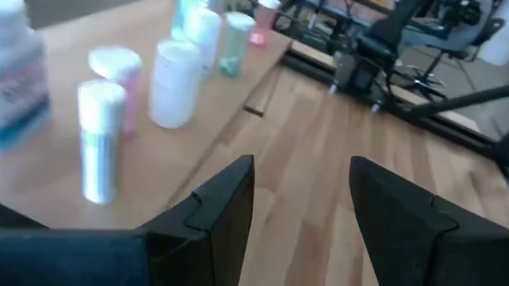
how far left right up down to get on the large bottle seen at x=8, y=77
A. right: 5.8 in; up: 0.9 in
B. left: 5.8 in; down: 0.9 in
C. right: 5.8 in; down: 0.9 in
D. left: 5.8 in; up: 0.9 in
D
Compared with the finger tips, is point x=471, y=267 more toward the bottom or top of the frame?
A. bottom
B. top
A
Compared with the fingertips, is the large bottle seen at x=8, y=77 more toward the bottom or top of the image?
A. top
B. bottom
A
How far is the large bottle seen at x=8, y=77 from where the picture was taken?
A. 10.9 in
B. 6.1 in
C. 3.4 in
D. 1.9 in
B
